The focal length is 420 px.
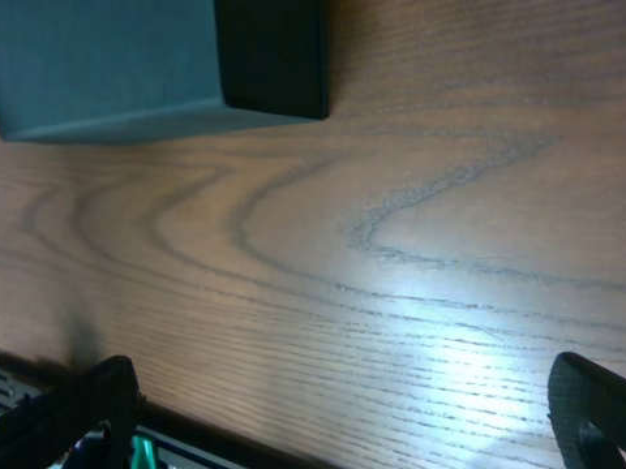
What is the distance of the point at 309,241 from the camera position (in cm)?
25.9

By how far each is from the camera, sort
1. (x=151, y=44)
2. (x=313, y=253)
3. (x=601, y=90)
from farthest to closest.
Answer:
(x=313, y=253), (x=151, y=44), (x=601, y=90)

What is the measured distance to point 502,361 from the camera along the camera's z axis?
0.673ft

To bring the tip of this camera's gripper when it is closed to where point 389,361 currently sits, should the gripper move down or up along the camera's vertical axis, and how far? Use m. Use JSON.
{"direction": "down", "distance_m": 0.039}

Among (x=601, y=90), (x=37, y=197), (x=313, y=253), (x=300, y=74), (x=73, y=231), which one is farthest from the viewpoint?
(x=37, y=197)

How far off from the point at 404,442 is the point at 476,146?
0.172 m

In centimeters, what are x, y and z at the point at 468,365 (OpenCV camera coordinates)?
(8.1, 6.8, 21.6)

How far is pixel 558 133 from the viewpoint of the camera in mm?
175

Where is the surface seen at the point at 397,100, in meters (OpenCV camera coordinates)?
(0.043, -0.068, 0.213)

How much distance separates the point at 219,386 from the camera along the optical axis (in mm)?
331

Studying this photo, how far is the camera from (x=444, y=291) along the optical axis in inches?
8.51

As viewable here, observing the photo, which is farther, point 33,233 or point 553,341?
point 33,233

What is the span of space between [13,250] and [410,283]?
47.0 cm

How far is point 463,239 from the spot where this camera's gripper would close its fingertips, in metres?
0.135

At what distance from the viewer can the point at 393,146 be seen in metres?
0.219

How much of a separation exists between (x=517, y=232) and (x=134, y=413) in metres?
0.170

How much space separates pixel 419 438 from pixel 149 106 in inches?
8.90

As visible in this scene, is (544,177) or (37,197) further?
(37,197)

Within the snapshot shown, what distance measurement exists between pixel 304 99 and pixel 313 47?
0.030 meters

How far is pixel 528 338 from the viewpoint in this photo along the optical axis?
0.196 m

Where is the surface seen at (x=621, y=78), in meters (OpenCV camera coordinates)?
(0.123, -0.062, 0.160)

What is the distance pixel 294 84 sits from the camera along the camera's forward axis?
21.2 cm

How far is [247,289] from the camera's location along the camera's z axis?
0.296 meters

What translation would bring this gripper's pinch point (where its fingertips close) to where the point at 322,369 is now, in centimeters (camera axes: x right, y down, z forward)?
(0.2, 5.2, 17.6)

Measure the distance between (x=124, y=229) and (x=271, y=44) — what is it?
23.4 centimetres

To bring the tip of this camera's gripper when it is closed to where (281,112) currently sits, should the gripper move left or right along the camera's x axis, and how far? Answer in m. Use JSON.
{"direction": "left", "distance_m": 0.020}

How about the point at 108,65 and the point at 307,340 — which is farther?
the point at 307,340
